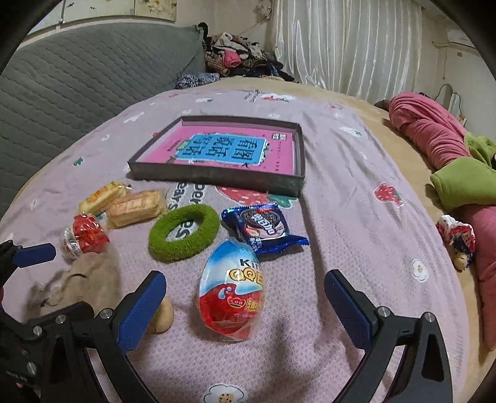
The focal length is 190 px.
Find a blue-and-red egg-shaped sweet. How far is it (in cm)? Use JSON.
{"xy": [232, 288], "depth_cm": 11.4}
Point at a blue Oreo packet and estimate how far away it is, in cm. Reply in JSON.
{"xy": [263, 226], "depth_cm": 19.1}
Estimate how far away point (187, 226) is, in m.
0.221
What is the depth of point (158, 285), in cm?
10.0
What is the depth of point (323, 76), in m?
1.772
